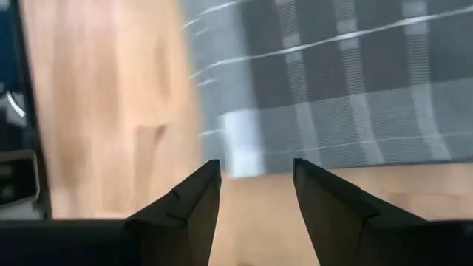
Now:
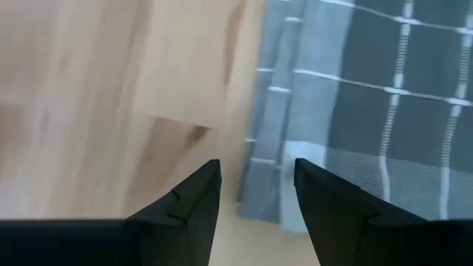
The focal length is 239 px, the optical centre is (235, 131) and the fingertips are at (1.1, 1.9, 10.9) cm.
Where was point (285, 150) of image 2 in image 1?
[223, 122]
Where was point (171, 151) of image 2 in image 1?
[148, 147]
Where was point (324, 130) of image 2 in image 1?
[249, 98]
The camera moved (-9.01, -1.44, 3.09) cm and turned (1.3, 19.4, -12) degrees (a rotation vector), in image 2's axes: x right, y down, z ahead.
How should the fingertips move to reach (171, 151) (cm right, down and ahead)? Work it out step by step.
In image 1: (148, 147)
Lens distortion: small
With the camera's turn undone = (148, 147) rotated by (-1.3, -19.4, 12) degrees = (37, 124)
Shift in x = 37 - 171 = -134 px
Pixels from centre = 37 - 235 = -198 px
Depth = (focal length × move right - pixels from centre × move ahead) / shift = (239 × (-9.01) - (-198) × 3.09) / (-134) = (-2153.39 - (-611.82)) / (-134) = -1541.57 / (-134) = 11.5 cm
Right of the camera = (x - centre x) × depth / focal length = (171 - 235) × 11.5 / 239 = -3.1 cm
Down from the camera = (y - centre y) × depth / focal length = (151 - 131) × 11.5 / 239 = 1.0 cm
From the fingertips = (right, down, depth) - fingertips = (-3.1, 1.0, 11.5) - (1.1, 1.9, 10.9) = (-4.2, -0.9, 0.6) cm
Is that point where the fingertips would close? maybe
